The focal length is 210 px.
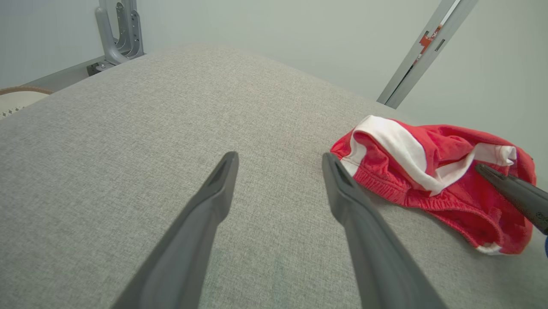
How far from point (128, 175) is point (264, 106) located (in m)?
0.178

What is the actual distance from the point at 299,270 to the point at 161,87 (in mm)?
264

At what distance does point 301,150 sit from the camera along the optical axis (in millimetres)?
241

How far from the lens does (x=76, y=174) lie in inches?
6.42

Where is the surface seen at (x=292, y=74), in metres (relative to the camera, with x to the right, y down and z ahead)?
(0.033, -0.137, 0.402)

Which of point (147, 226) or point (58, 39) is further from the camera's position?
point (58, 39)

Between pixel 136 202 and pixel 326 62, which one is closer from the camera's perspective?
pixel 136 202

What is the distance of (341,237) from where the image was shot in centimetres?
18.2

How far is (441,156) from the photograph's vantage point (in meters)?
0.201

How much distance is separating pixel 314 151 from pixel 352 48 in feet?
1.807

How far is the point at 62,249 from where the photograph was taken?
5.09 inches

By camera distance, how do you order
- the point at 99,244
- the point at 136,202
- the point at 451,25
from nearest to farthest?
the point at 99,244 < the point at 136,202 < the point at 451,25

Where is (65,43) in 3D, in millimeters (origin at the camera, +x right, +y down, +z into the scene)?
(-683, -330, 633)

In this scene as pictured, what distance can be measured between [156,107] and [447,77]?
78.2cm

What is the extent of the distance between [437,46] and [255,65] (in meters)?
0.557

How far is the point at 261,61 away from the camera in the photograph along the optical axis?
0.421 meters

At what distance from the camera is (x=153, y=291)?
0.051m

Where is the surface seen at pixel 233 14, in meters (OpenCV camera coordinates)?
(-0.145, -0.446, 0.703)

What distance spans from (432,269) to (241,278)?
0.555ft

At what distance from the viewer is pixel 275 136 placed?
0.248m

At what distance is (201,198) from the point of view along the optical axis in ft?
0.249

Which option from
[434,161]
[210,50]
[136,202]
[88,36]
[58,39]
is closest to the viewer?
[136,202]

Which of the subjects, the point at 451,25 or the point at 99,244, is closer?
the point at 99,244
